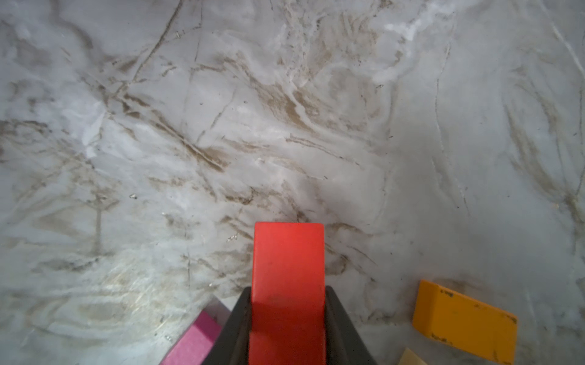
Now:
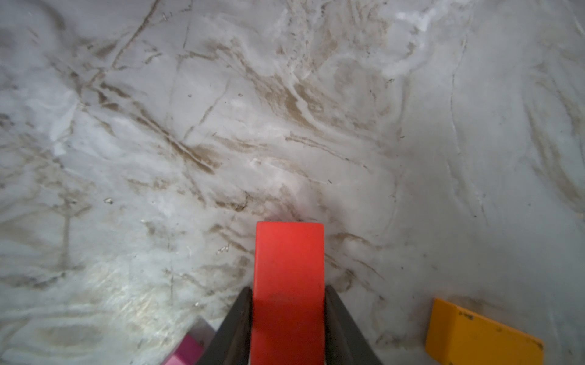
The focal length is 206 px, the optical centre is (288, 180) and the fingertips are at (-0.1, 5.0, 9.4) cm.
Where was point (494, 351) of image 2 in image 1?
[472, 324]
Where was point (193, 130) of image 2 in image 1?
[205, 134]
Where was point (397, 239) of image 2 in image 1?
[386, 228]
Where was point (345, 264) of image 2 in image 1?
[340, 250]
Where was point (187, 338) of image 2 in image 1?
[203, 314]
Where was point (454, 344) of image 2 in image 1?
[436, 318]
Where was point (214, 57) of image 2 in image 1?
[222, 69]
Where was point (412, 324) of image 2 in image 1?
[400, 302]
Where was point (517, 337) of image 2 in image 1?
[492, 312]
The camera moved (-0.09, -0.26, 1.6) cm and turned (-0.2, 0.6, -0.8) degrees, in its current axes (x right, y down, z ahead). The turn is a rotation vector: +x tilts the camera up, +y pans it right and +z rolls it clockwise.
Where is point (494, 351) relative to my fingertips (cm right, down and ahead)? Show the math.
Match in image 1: (472, 324)
Lens distortion: small
With the camera's turn undone = (472, 324) rotated by (0.2, -0.6, 0.8) degrees = (466, 324)
Shift in x = 466 - 494 = -28 px
Pixels from centre = 466 - 288 = 178 px
Depth = (focal length * move right - pixels from centre * move ahead) / shift = (206 * (-0.09) - 178 * 1.6) / (-28) = (-18.54 - 284.8) / (-28) = -303.34 / (-28) = 10.8 cm
Right of the camera ~ 10.9 cm
Down from the camera ~ 8.4 cm
From the fingertips = (right, down, depth) - fingertips = (10.9, 8.4, 10.8) - (-0.1, 5.0, 9.4) = (11.0, 3.4, 1.4) cm
Between the fingers? no
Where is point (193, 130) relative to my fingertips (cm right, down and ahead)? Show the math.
Match in image 1: (205, 134)
Lens distortion: small
With the camera's turn undone = (205, 134) rotated by (0.2, -0.6, 0.8) degrees = (203, 132)
Shift in x = 203 - 193 = 10 px
Pixels from centre = 203 - 288 = -85 px
Depth = (focal length * move right - pixels from centre * move ahead) / shift = (206 * (-0.09) - (-85) * 1.6) / 10 = (-18.54 - (-136)) / 10 = 117.46 / 10 = 11.7 cm
Right of the camera ~ -5.4 cm
Down from the camera ~ -2.7 cm
From the fingertips = (right, down, depth) - fingertips = (-5.4, -2.7, 11.7) - (-0.1, 5.0, 9.4) = (-5.3, -7.7, 2.3) cm
Between the fingers? no
